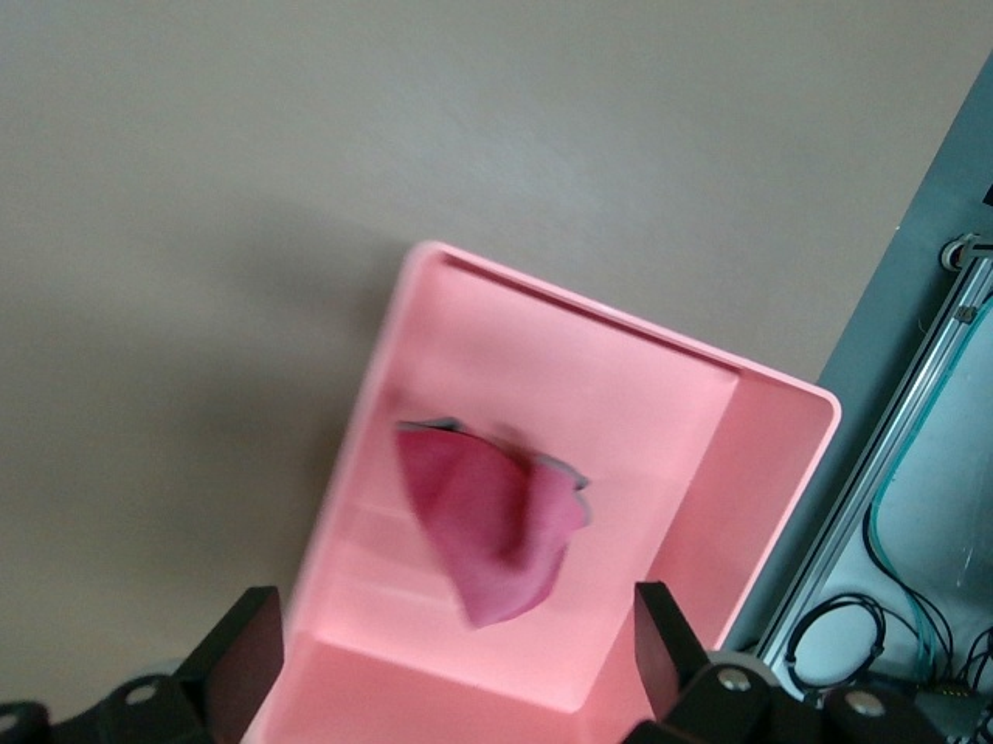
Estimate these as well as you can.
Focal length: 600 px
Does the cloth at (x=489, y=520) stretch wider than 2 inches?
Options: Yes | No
Yes
